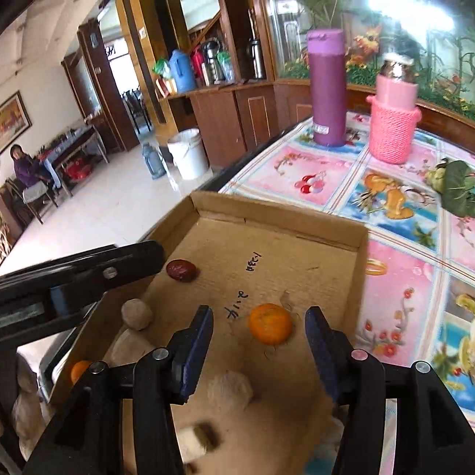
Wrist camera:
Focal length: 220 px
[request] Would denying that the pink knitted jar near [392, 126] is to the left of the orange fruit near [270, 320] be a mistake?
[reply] no
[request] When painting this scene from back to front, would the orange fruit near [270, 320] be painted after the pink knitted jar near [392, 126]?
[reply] yes
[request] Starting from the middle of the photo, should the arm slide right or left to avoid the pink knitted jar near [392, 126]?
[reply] left
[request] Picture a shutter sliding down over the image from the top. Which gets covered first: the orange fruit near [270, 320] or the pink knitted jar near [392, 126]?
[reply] the pink knitted jar
